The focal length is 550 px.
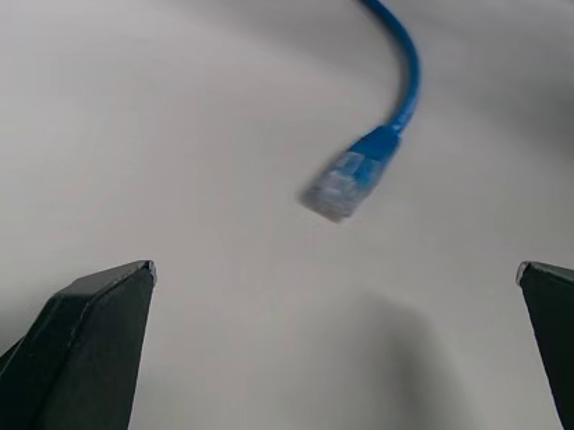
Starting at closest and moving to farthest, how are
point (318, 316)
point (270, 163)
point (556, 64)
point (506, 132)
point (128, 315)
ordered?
point (128, 315)
point (318, 316)
point (270, 163)
point (506, 132)
point (556, 64)

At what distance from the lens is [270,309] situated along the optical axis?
0.388ft

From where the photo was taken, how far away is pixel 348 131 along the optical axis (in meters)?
0.17

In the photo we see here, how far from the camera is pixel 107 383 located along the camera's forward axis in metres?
0.08

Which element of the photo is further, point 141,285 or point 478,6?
point 478,6

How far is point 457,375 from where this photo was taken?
118mm

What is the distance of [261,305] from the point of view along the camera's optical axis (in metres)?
0.12

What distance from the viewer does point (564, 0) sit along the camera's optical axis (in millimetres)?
314

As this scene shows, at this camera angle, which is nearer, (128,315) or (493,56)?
(128,315)

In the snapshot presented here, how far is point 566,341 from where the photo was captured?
3.34 inches

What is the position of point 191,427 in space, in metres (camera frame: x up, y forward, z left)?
(-0.038, 0.095, 0.017)

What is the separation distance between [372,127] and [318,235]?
0.05 m

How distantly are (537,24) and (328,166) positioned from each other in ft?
0.61

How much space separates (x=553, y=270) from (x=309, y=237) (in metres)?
0.06

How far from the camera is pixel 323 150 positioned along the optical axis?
6.33 inches

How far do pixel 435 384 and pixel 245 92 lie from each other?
10.3 centimetres

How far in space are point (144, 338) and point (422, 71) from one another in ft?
0.51

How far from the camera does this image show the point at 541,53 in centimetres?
25.5

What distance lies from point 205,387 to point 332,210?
6.2 centimetres

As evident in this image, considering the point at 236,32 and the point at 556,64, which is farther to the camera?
the point at 556,64

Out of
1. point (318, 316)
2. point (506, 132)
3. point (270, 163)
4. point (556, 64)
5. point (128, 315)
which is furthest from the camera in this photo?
point (556, 64)

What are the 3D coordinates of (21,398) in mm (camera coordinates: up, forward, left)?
(-21, 61, 30)

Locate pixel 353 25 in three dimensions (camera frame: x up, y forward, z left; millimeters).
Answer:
(75, 221, -26)
